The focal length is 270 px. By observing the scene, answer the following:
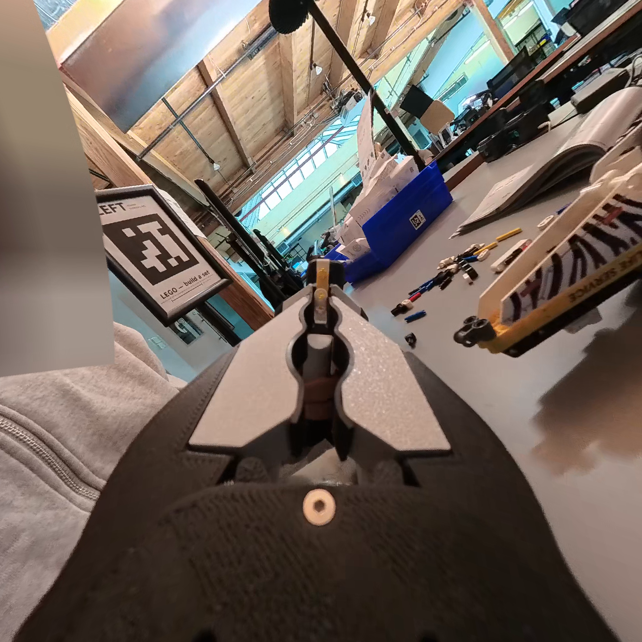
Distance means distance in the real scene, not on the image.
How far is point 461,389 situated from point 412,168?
0.626 metres

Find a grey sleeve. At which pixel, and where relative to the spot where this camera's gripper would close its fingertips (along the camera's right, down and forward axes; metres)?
(52, 434), offset (-0.189, 0.094, 0.037)

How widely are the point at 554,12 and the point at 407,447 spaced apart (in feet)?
27.343

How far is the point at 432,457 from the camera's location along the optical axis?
62 mm

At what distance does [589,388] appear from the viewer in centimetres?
11.3

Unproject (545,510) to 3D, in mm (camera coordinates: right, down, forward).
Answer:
(77, 65, 93)

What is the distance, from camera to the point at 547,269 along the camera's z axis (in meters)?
0.114

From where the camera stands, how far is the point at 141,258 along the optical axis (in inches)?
23.08

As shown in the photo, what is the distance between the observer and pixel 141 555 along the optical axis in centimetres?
4.4

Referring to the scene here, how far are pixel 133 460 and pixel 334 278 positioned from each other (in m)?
0.275

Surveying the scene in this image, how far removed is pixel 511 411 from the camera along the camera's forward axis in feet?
0.426

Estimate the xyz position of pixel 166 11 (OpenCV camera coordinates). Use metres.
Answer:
(-1.052, -2.109, 1.836)

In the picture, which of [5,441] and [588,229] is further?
[5,441]

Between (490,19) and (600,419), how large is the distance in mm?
8061

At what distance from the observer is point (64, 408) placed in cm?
20.6

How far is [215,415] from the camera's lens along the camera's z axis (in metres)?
0.071

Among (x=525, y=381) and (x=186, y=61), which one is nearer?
(x=525, y=381)

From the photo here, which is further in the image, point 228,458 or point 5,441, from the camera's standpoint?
point 5,441

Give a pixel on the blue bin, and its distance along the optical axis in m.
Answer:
(399, 222), 0.579 m
